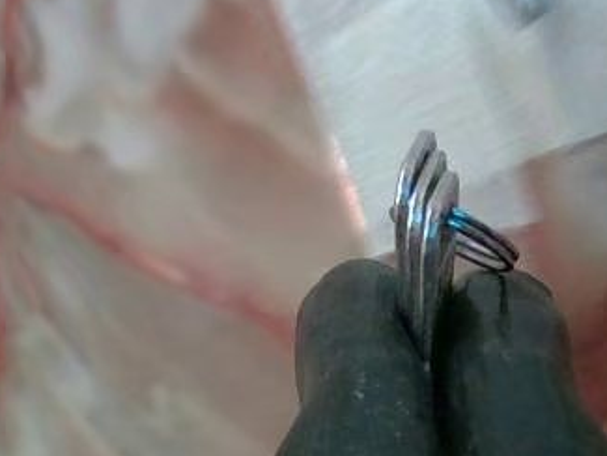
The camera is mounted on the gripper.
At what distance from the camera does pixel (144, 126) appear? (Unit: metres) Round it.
The camera is 0.17 metres from pixel (144, 126).
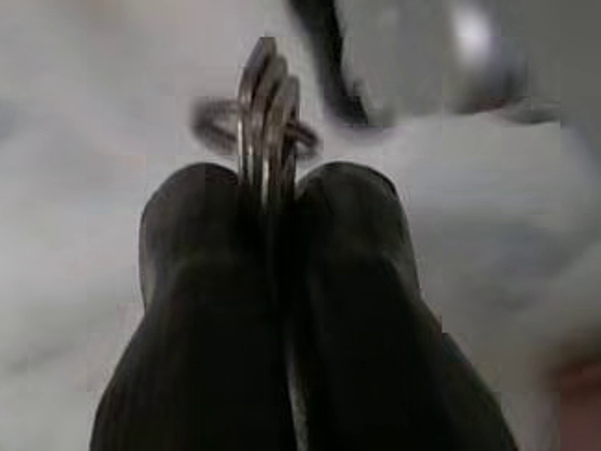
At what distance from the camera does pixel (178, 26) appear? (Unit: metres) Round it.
The camera is 0.57 metres from pixel (178, 26).
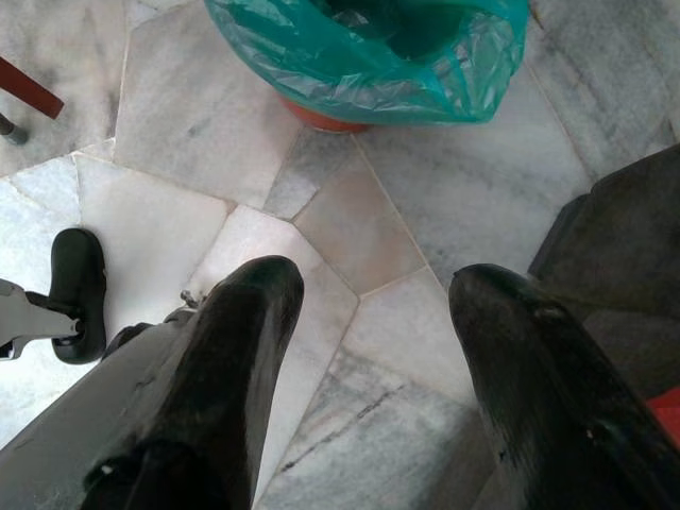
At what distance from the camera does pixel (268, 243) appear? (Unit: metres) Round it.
The camera is 0.63 metres from pixel (268, 243).
